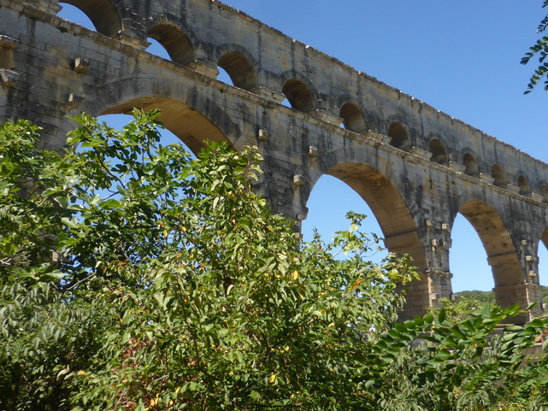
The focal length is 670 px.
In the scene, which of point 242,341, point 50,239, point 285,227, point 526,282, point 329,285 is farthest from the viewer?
point 526,282

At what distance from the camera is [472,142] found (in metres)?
18.4

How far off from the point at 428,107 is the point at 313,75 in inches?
176

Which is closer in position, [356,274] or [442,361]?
[442,361]

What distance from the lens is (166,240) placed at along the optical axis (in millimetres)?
5607

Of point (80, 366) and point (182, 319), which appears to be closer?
point (182, 319)

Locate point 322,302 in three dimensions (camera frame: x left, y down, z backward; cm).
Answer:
(-29, 57, -397)

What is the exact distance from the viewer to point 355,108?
15.0 meters

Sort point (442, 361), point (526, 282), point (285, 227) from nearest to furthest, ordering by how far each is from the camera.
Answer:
point (442, 361), point (285, 227), point (526, 282)

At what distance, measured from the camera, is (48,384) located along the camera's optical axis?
560 cm

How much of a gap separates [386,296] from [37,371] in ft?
8.94

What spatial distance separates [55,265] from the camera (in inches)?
256

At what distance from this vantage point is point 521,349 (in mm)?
2592

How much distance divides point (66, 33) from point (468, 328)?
29.2ft

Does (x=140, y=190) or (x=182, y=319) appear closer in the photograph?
(x=182, y=319)

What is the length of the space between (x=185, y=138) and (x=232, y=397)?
341 inches

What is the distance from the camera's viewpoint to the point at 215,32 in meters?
12.3

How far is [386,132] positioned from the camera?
50.7ft

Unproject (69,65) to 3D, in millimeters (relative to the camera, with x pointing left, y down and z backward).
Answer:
(2999, -2073, -10031)

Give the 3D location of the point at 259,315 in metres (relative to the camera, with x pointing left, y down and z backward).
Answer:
(0.08, 0.63, -3.91)

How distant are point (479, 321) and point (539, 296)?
16744 mm

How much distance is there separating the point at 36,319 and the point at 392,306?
2698 millimetres

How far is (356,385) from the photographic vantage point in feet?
14.0
